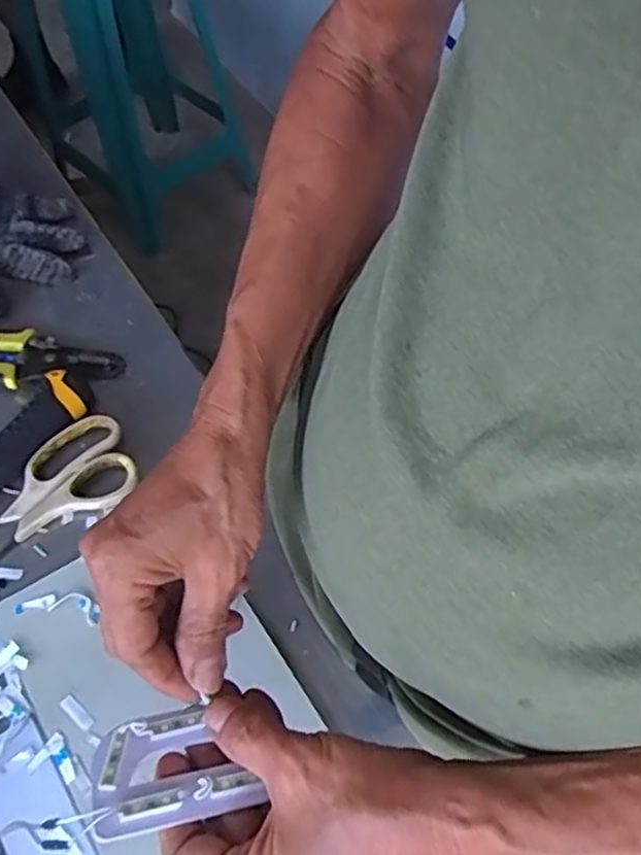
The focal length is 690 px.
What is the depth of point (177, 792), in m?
0.32
